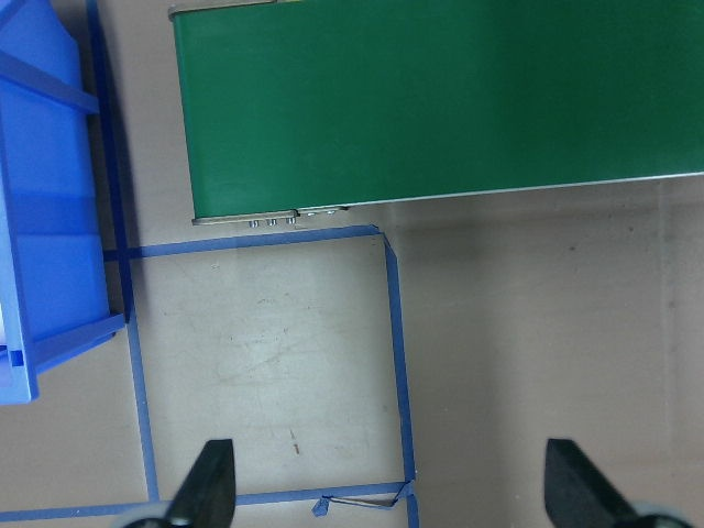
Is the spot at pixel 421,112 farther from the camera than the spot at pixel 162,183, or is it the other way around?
spot at pixel 162,183

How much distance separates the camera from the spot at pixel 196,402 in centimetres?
46.6

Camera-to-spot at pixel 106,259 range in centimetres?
45.7

